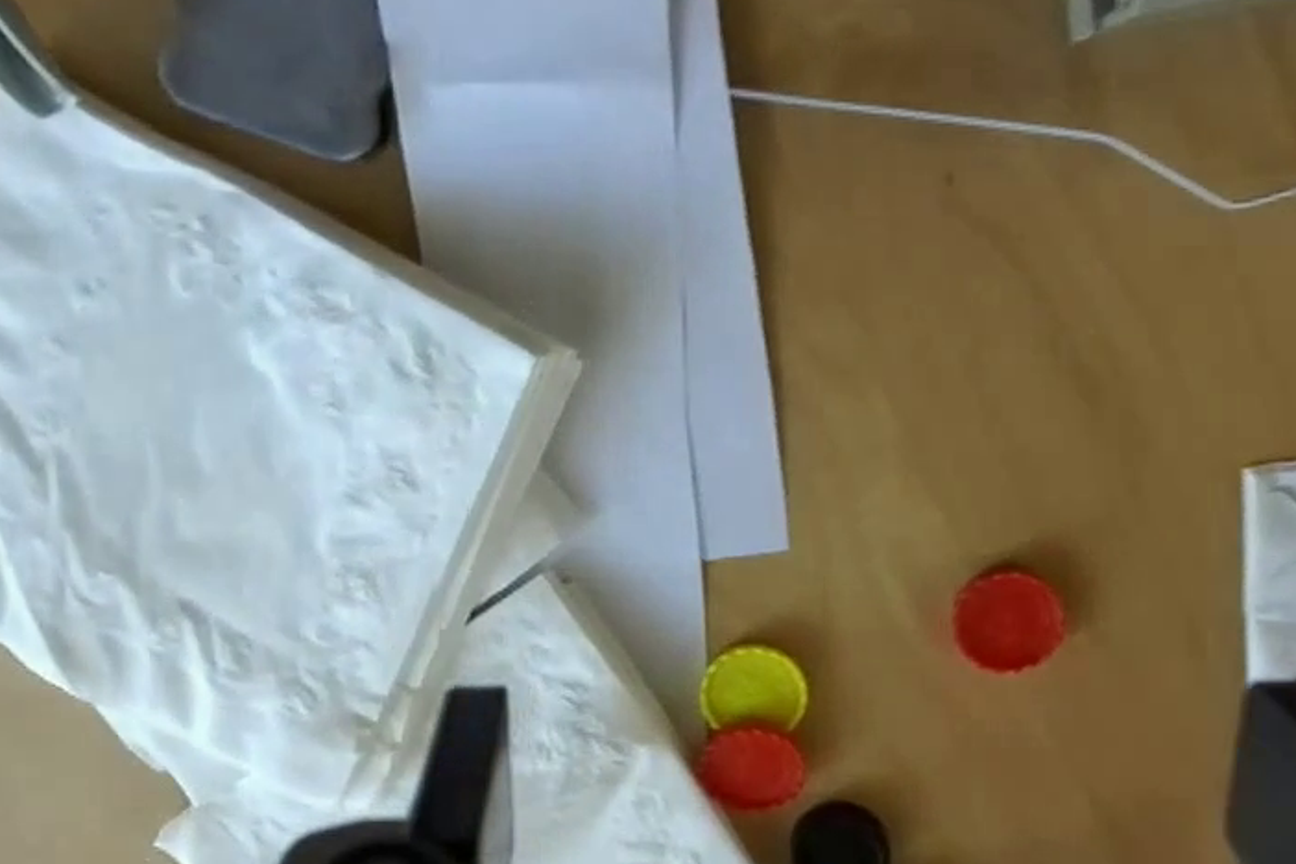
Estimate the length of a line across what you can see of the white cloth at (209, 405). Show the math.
True span ~ 15.8 cm
Opposite edges: (60, 685), (311, 215)
Apparent span = sqrt((311 - 60)**2 + (685 - 215)**2) = 533 px
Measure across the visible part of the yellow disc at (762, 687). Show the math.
True span ~ 3.1 cm
Opposite edges: (702, 687), (807, 687)
Apparent span = 807 - 702 = 105 px
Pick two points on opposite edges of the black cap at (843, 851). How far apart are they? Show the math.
True span ~ 3.0 cm
Opposite edges: (791, 851), (888, 851)
Apparent span = 888 - 791 = 97 px
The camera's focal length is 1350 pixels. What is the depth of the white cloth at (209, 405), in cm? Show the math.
Distance = focal length * true span / apparent span = 1350 * 15.8 / 533 = 40.0 cm
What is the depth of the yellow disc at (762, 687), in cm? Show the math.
Distance = focal length * true span / apparent span = 1350 * 3.1 / 105 = 39.9 cm
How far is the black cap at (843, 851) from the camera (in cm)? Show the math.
Distance = focal length * true span / apparent span = 1350 * 3.0 / 97 = 41.8 cm
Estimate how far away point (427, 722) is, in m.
0.406
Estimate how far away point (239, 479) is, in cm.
38.1
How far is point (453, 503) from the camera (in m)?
0.371
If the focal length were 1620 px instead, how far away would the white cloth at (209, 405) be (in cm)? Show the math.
Distance = focal length * true span / apparent span = 1620 * 15.8 / 533 = 48.0 cm
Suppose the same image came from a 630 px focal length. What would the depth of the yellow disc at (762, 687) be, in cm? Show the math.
Distance = focal length * true span / apparent span = 630 * 3.1 / 105 = 18.6 cm
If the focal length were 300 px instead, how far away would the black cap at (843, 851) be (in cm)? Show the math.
Distance = focal length * true span / apparent span = 300 * 3.0 / 97 = 9.3 cm
